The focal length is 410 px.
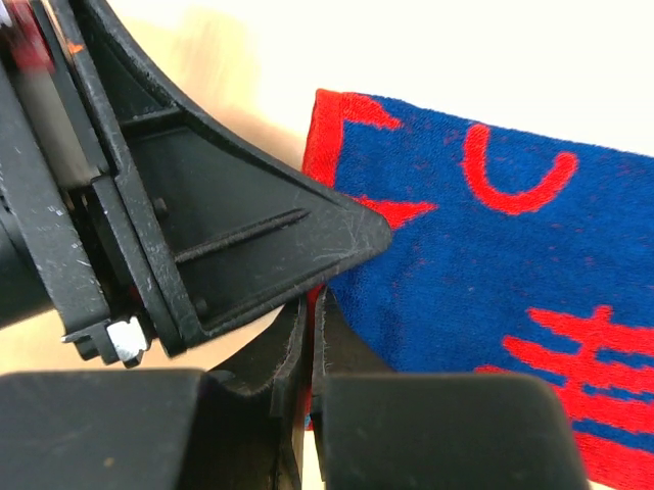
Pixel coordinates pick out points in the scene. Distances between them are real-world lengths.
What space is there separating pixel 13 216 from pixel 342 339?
0.082 m

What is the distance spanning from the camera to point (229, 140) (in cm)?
12.2

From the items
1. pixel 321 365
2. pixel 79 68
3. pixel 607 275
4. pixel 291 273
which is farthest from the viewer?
pixel 607 275

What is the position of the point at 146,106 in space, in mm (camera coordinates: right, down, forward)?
(-53, -41, 115)

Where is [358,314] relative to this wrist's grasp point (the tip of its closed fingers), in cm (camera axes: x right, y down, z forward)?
(1.8, 0.9, 2.4)

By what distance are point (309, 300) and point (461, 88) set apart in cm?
11.4

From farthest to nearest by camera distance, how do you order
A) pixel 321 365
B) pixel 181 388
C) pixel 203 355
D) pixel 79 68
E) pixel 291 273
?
pixel 203 355 → pixel 291 273 → pixel 79 68 → pixel 321 365 → pixel 181 388

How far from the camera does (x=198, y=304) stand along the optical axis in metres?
0.117

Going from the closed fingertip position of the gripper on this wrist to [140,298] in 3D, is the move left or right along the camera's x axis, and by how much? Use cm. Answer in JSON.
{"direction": "left", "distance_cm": 4.5}

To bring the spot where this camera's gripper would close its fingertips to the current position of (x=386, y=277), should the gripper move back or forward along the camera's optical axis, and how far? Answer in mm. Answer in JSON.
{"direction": "forward", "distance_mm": 24}

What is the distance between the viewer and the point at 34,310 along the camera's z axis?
11.0 cm

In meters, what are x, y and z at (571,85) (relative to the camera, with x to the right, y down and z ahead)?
(0.100, -0.067, 0.164)

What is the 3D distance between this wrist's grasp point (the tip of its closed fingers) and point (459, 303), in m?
0.065

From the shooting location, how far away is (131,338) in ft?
0.326

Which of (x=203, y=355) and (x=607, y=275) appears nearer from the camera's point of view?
(x=607, y=275)

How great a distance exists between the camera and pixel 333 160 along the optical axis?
0.573 ft

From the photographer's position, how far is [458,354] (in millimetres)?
172

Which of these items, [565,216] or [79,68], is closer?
[79,68]

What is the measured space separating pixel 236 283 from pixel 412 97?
0.114 m

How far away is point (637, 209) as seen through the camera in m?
0.158

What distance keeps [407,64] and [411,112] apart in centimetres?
2.5

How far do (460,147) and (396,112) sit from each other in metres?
0.030

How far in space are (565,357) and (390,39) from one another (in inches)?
6.16

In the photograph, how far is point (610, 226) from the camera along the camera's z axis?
0.526 feet

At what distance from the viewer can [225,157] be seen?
0.127 meters

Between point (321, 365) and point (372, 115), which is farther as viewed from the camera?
point (372, 115)

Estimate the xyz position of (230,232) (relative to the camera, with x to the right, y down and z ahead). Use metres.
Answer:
(-0.031, -0.005, 0.126)
